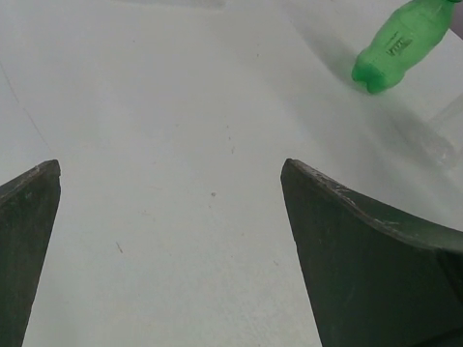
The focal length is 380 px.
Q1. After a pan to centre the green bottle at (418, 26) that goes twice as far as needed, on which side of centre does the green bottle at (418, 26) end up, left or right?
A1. left

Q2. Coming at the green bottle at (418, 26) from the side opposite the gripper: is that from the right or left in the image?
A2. right

